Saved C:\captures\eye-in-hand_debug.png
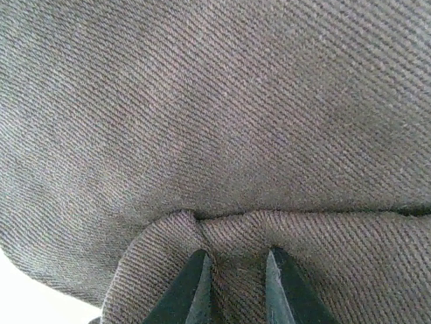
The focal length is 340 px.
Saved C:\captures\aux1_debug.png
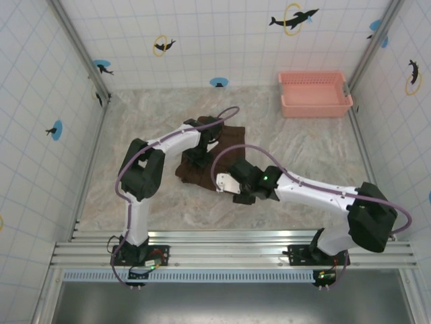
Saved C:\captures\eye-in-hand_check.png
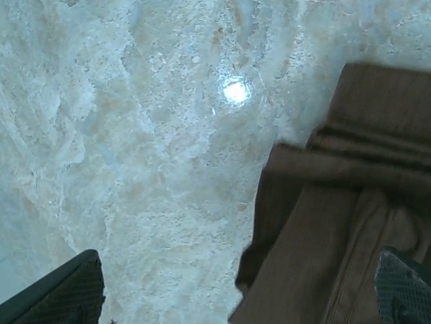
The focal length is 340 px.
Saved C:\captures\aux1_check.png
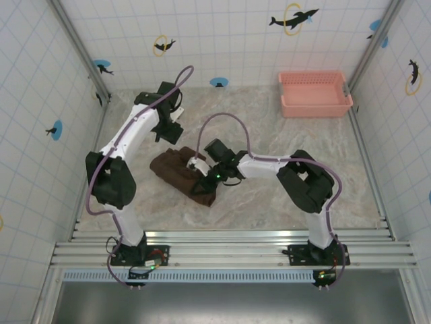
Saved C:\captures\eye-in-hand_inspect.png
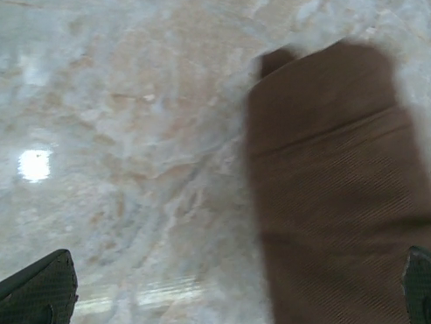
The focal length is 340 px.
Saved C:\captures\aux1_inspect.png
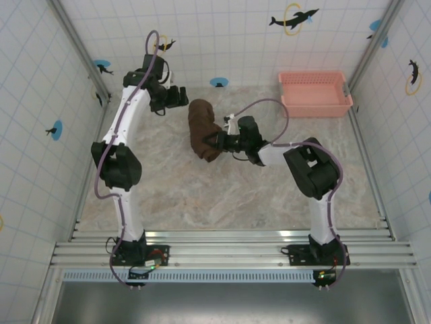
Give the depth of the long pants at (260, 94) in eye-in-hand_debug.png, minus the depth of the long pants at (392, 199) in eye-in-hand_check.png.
-0.108 m
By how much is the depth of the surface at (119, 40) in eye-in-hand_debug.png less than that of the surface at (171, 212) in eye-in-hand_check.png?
0.194 m
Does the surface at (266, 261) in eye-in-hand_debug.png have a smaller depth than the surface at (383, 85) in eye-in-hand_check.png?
yes
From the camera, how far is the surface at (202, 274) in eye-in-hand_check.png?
0.293 m
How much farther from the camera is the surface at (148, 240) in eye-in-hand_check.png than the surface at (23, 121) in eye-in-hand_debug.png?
0.200 m
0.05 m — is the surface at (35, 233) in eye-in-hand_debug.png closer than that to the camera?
no
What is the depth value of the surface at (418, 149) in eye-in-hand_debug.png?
0.080 m
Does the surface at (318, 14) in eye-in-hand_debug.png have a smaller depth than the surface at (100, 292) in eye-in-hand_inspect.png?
yes
